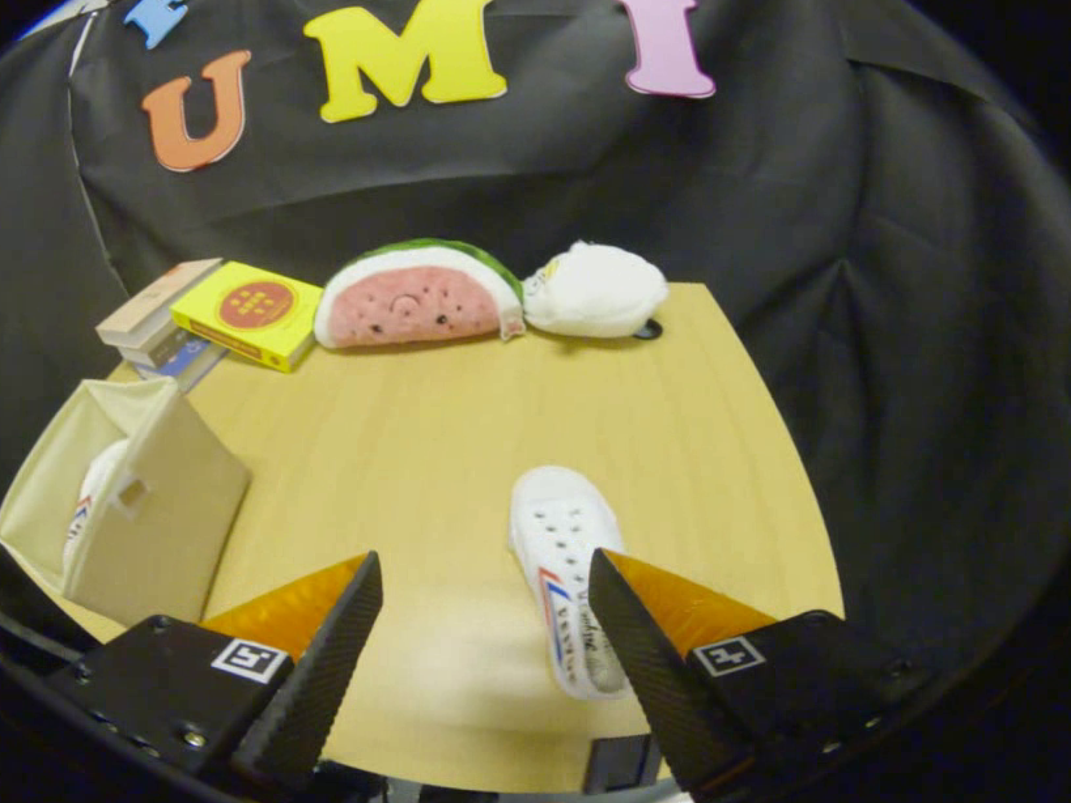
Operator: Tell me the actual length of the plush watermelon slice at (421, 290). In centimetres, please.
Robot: 28 cm
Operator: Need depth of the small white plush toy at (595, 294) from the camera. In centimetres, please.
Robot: 52 cm
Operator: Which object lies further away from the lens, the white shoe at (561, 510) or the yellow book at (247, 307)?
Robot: the yellow book
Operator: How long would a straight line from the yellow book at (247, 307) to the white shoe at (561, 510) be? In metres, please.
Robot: 0.59 m
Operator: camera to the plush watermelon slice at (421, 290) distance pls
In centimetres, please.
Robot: 55 cm
